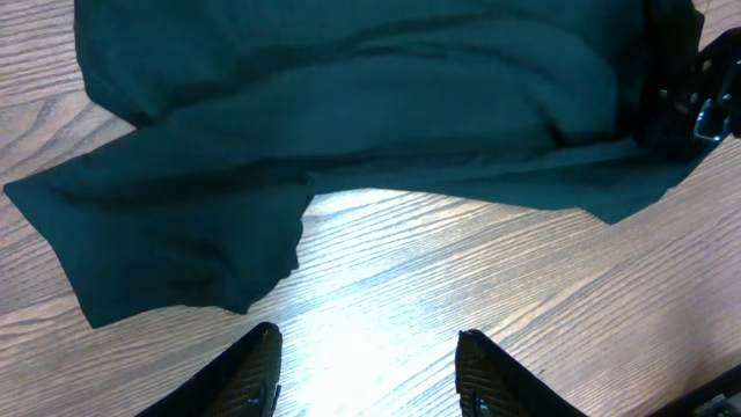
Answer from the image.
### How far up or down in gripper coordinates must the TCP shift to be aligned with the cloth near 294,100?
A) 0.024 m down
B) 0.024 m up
B) 0.024 m up

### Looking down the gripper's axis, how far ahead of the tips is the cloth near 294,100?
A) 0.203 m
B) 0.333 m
A) 0.203 m

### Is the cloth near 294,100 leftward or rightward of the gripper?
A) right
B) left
B) left

